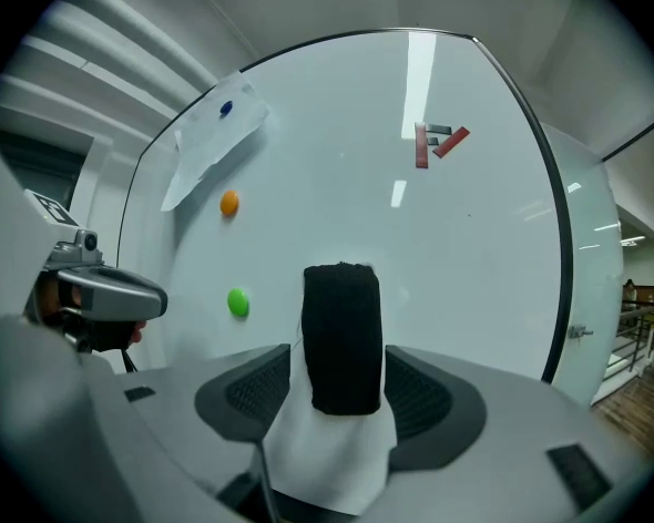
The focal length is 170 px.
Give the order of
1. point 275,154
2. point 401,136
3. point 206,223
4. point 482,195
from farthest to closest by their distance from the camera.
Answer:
point 206,223, point 275,154, point 401,136, point 482,195

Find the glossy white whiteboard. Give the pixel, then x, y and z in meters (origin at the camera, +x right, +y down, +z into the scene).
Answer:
(473, 253), at (0.116, -0.007, 0.107)

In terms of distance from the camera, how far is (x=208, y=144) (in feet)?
0.713

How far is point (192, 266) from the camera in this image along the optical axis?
0.206 metres

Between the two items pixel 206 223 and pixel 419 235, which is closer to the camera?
pixel 419 235

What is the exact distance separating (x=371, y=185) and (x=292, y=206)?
78mm

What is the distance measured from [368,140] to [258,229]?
144 mm

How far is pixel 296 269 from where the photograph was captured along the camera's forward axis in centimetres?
15.2

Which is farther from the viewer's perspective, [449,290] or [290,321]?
[290,321]

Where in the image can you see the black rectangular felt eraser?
[343,337]

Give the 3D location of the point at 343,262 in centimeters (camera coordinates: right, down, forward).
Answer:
(1.3, 0.1, 13.9)

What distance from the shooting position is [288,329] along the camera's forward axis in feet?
0.494

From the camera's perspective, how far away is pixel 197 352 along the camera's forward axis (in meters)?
0.196

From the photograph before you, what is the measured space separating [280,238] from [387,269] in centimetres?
10.2

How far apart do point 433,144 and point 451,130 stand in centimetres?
3.0

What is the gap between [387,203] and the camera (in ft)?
0.431

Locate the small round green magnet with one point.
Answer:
(237,300)

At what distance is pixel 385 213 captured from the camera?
13.1 cm

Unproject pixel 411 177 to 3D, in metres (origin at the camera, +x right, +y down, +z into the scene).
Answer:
(0.073, -0.072, 0.126)

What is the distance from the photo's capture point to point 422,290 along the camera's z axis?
0.118 m
